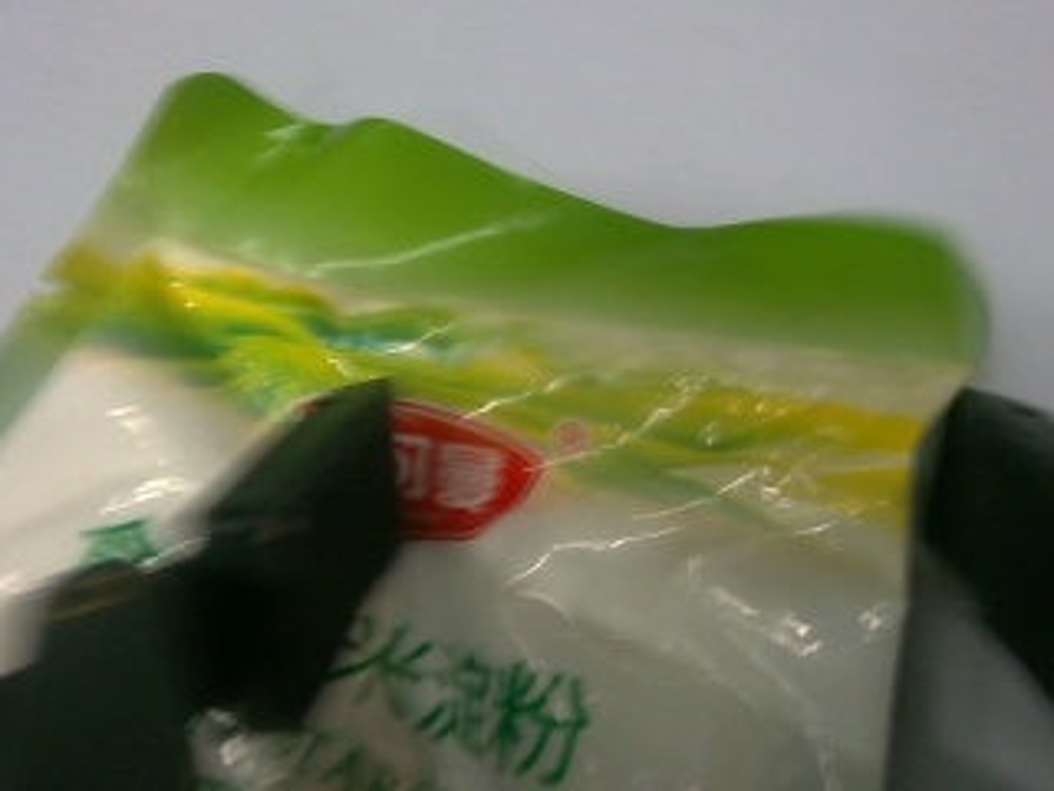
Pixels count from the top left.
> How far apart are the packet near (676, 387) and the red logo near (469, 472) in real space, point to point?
2.6 cm
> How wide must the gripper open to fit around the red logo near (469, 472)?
1.7 cm
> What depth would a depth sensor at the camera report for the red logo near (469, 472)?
8.4 cm
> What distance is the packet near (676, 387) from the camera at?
8.5 cm
